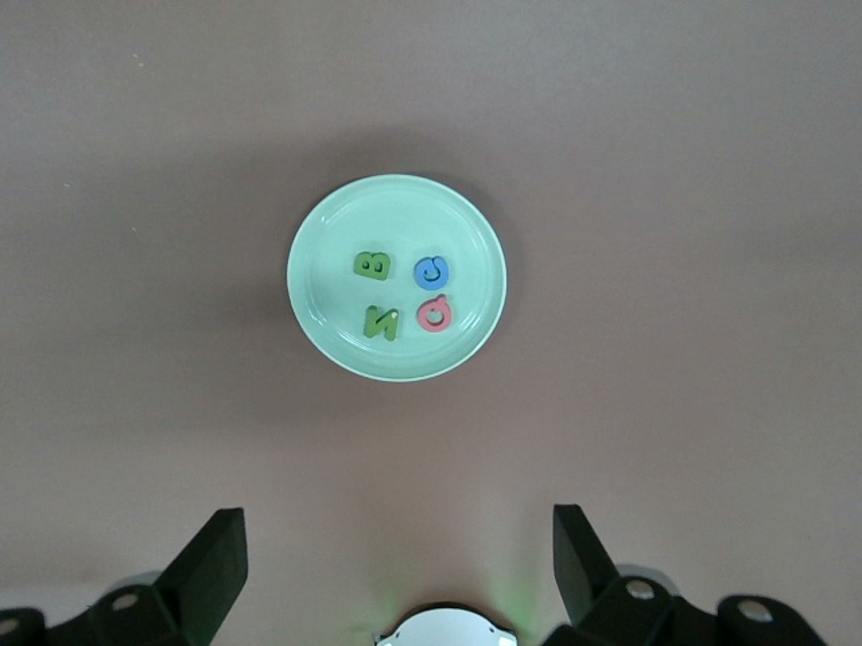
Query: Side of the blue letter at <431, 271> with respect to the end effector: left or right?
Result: From what I can see, right.
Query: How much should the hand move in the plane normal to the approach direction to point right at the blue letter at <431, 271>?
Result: It's 1.2 cm right and 7.2 cm up.
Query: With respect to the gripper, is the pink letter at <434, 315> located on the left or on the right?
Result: Right, as far as I can tell.
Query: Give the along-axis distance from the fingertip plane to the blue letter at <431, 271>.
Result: Something like 33.2 cm.
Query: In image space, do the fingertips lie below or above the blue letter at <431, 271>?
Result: In the picture, the fingertips are below the blue letter at <431, 271>.
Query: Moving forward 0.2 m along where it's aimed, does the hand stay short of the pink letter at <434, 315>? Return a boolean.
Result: true
